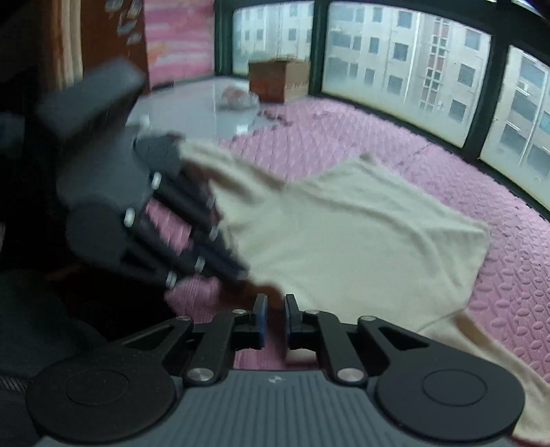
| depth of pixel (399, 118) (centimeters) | 68.1 |
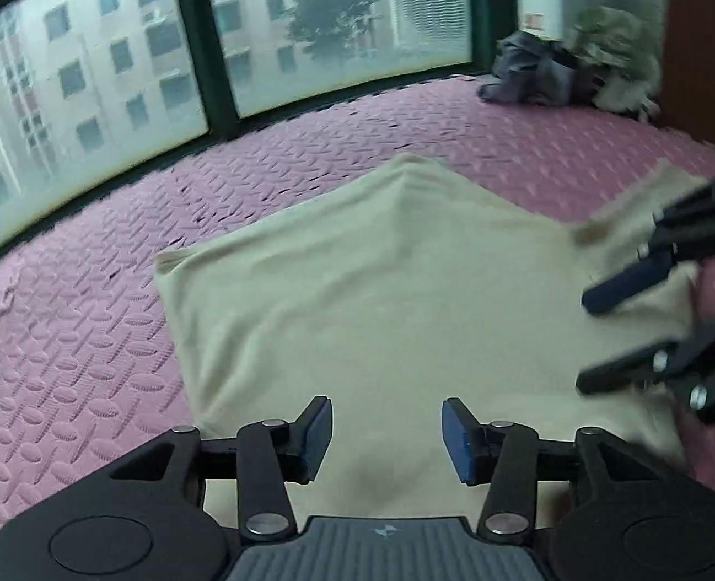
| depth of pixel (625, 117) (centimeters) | 50.6 |
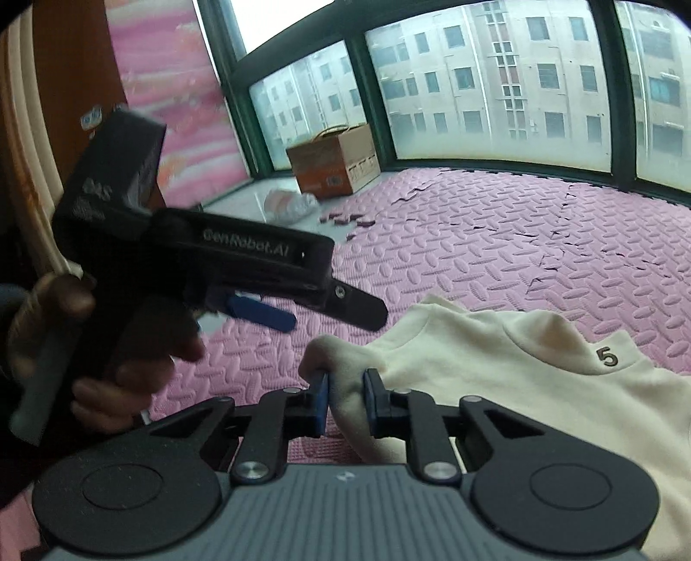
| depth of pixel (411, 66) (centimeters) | 62.3 |
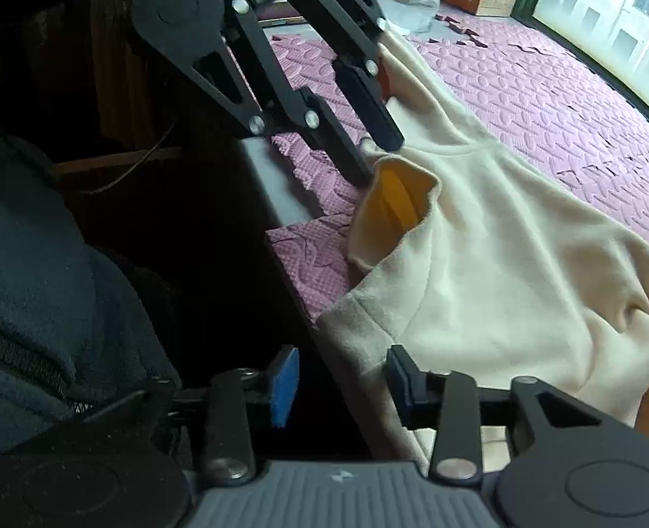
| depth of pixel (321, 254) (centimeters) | 22.0 |
